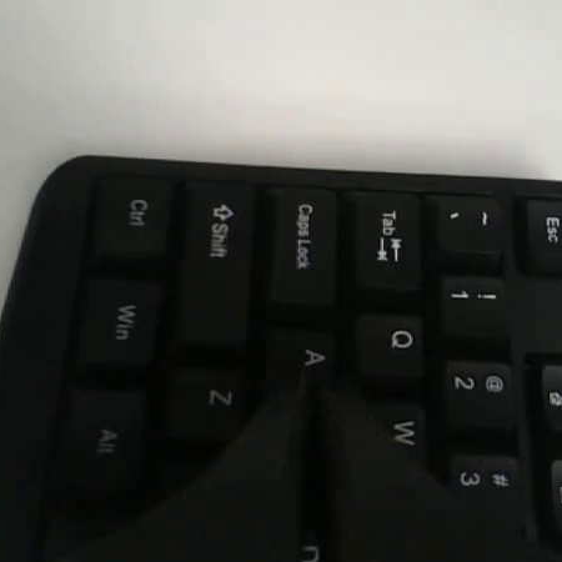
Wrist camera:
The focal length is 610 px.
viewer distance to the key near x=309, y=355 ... 13.0 centimetres
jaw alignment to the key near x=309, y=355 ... left by 0.1 centimetres; up by 1.2 centimetres
